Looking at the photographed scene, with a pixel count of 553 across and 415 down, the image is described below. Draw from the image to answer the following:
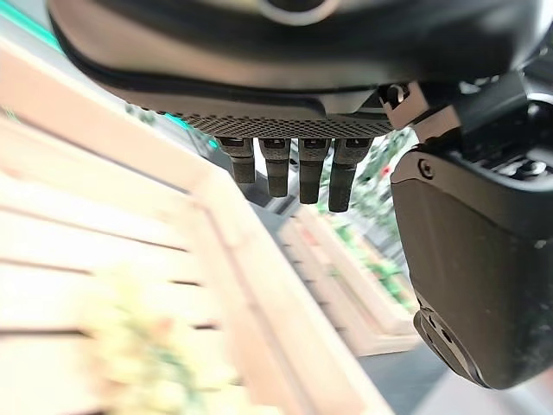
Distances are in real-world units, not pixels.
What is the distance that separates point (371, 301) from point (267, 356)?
1.045ft

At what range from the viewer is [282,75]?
0.173ft

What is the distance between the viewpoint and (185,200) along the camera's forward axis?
426mm

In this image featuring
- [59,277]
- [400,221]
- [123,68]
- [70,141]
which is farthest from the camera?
[70,141]

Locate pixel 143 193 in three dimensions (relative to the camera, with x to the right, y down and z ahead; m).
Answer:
(-0.210, -0.034, 0.384)

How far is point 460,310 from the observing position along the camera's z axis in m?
0.078

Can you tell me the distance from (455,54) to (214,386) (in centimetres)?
26.4

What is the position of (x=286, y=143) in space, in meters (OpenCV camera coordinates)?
(-0.001, -0.035, 0.128)

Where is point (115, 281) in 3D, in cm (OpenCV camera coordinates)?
(-16.5, 6.1, 25.5)

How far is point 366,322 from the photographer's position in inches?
20.87

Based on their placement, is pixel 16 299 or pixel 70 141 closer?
pixel 16 299

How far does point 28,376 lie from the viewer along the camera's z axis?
0.170m

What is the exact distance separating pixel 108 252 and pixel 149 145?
0.151 metres

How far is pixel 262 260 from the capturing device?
0.333m

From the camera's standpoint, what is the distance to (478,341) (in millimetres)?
77

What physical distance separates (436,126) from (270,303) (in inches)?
11.00

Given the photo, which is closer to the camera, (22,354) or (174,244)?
(22,354)

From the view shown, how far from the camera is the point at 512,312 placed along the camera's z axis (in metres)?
0.065

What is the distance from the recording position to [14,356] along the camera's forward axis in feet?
0.564

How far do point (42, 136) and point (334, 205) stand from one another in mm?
339

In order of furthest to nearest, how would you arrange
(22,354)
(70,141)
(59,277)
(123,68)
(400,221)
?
(70,141) → (59,277) → (22,354) → (400,221) → (123,68)

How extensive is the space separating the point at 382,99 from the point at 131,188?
391mm

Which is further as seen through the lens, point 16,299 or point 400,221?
point 16,299
